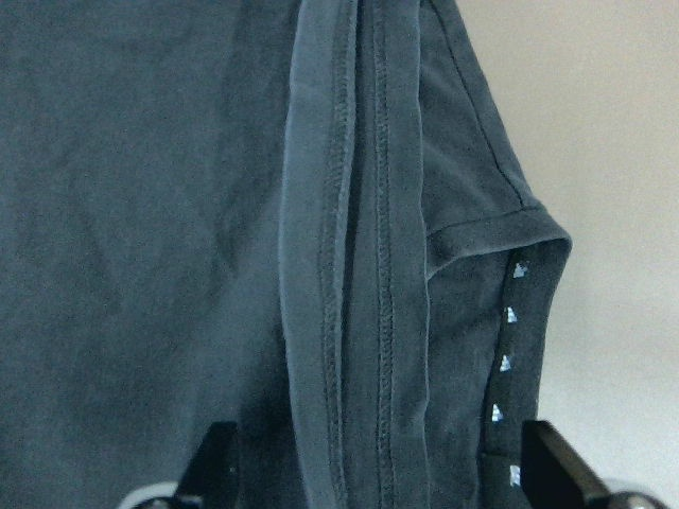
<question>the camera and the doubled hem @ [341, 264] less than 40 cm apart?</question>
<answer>Yes</answer>
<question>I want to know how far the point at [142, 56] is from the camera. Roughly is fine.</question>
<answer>It's roughly 21 cm from the lens.</answer>
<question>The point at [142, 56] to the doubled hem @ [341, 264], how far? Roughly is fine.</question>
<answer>Around 12 cm, point to point.</answer>
